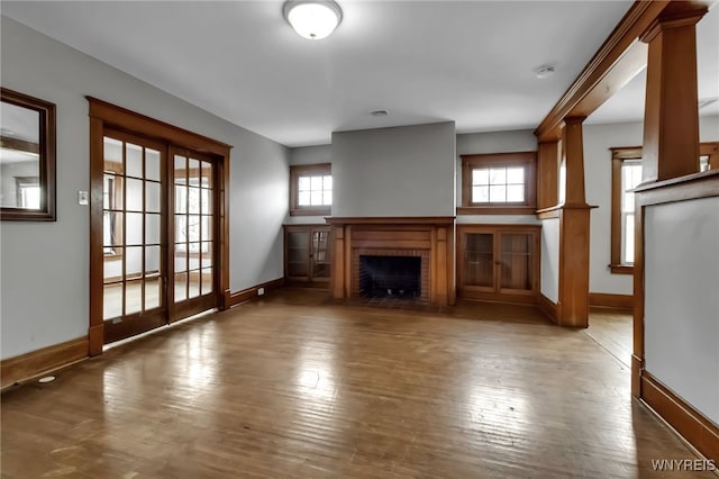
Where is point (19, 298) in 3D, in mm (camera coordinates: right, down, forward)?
(-2524, 438, 2451)

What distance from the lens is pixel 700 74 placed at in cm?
332

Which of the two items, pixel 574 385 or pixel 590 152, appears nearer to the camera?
pixel 574 385

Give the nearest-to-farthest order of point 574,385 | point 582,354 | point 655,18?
point 655,18 → point 574,385 → point 582,354

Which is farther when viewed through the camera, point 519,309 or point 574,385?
point 519,309

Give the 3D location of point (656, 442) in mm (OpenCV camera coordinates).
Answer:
(1610, 1099, 1788)

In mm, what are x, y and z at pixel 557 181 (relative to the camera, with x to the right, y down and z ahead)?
(2946, -860, 4902)

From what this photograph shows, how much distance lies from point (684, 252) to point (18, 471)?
3602mm

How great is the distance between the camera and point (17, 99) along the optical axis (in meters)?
2.42

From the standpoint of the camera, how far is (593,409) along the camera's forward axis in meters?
2.12

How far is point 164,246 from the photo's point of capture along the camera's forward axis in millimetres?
3834

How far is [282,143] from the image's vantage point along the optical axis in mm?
6051

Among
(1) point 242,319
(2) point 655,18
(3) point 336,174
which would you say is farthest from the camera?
(3) point 336,174

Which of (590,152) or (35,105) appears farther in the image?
(590,152)

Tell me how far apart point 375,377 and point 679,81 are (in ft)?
9.30

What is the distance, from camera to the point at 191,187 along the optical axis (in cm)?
424

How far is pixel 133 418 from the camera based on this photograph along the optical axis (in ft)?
6.54

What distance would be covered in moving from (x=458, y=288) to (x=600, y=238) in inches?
84.6

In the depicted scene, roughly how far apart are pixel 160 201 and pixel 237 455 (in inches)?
122

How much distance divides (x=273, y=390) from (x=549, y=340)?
282 cm

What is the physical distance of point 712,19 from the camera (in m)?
2.43

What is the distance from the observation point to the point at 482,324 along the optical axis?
13.1ft

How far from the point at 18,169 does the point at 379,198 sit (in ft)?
13.0
